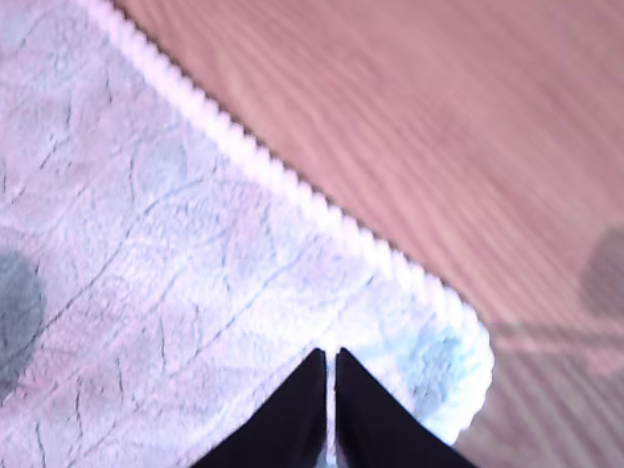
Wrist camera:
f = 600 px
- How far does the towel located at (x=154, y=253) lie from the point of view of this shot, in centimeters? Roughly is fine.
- around 20cm
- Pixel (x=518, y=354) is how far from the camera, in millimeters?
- around 167mm
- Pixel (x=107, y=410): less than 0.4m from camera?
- yes
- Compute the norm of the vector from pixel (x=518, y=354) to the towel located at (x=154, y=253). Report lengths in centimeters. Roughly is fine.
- around 12cm
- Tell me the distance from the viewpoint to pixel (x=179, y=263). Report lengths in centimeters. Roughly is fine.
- around 19cm
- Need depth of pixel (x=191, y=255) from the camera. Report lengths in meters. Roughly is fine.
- around 0.19m
